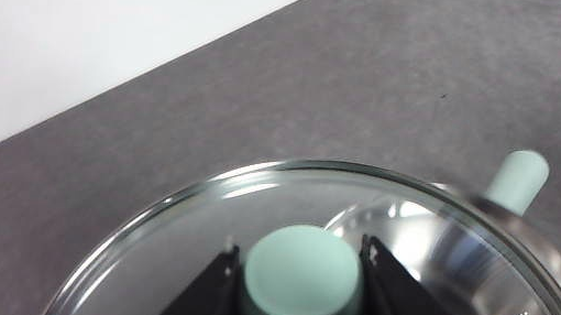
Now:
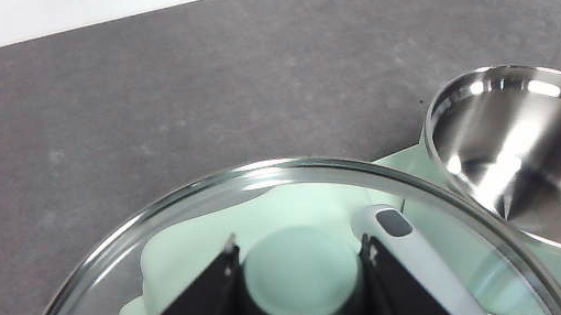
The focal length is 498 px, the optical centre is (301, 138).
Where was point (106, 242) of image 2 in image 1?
moved
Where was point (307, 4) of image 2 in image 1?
[170, 103]
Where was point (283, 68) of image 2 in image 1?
[151, 193]
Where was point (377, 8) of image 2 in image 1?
[247, 91]
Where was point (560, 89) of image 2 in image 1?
hidden
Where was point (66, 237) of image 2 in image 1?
out of view
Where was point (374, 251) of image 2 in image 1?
on the gripper
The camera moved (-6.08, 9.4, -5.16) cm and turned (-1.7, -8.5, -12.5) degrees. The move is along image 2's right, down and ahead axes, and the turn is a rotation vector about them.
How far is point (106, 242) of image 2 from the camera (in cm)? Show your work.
Match in image 1: it moved, so can't triangulate
Depth by eye ≈ 16.2 cm
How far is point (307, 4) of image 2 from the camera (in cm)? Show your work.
Match in image 1: (170, 103)
Lens distortion: small
Corrected for the turn = (170, 103) rotated by (1.7, 8.5, 12.5) degrees = (258, 70)
Disparity in y = 70 − 4 = 66 px
Pixels from centre = 70 − 138 = -68 px
Depth = (focal length × move down − pixels from centre × move ahead) ÷ disparity = (498 × 9.4 − (-68) × (-5.16)) ÷ 66 = (4681.2 − 350.88) ÷ 66 = 4330.32 ÷ 66 = 65.6 cm
